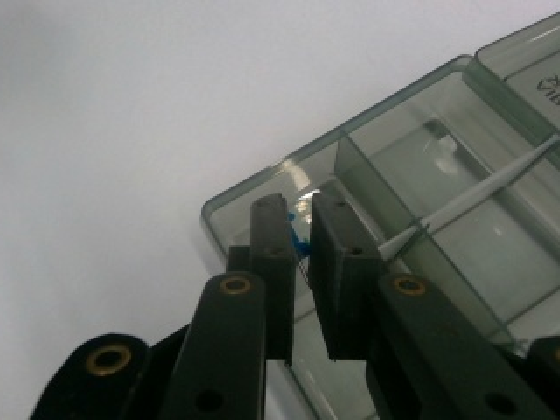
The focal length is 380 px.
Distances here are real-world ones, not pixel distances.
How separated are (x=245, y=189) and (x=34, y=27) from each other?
20.5 cm

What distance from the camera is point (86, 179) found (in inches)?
7.66

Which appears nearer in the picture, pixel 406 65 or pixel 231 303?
pixel 231 303

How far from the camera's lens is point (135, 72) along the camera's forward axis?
21.9 cm

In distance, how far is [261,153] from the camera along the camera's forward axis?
19.5 cm

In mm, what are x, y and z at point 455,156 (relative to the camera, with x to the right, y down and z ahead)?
(84, -26, 187)

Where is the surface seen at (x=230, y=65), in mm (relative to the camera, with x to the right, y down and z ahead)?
(-29, -83, 216)

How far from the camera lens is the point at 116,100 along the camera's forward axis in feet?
0.696

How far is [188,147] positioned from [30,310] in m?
0.109

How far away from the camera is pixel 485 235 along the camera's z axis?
0.562 ft

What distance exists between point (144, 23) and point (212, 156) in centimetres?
10.9

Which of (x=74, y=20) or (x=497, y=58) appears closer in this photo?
(x=497, y=58)

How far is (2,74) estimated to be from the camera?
225 millimetres

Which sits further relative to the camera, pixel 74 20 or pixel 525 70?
pixel 74 20

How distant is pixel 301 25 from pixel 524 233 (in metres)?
0.161

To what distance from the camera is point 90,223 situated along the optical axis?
0.608 feet

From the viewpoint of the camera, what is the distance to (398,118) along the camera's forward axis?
6.93 inches

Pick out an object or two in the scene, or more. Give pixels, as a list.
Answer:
- blue pushpin (294, 237)
- clear box (452, 217)
